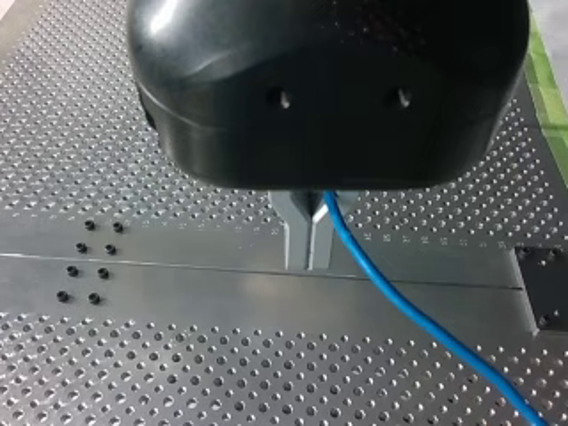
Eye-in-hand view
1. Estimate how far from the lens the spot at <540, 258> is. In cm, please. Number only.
56.2
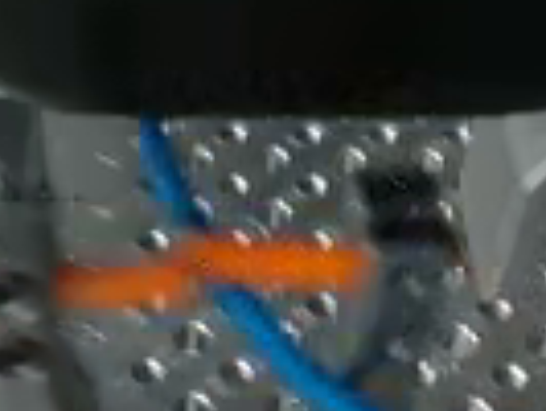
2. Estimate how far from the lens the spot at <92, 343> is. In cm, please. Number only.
28.0
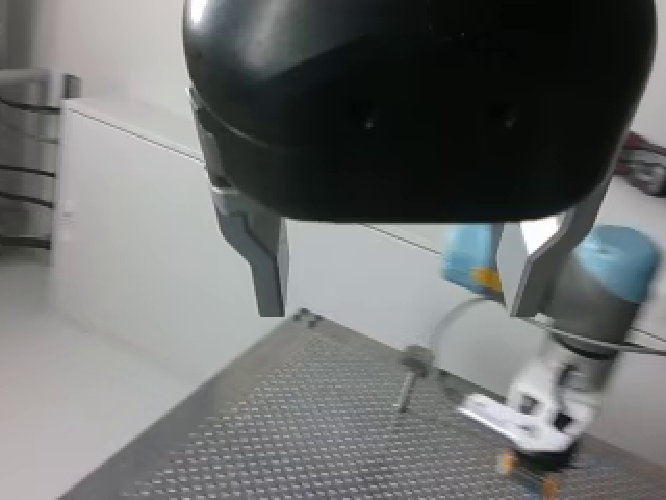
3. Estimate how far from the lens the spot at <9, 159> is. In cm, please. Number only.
219.0
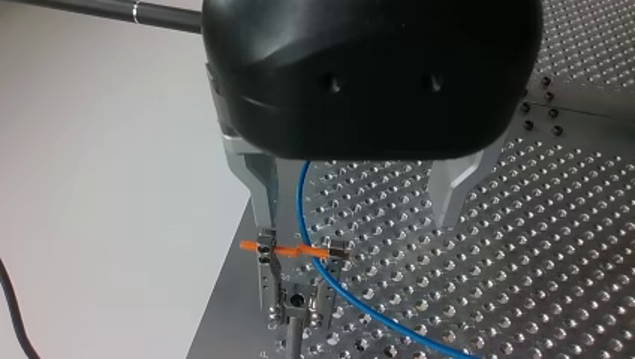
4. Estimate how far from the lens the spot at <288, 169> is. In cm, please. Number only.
41.7
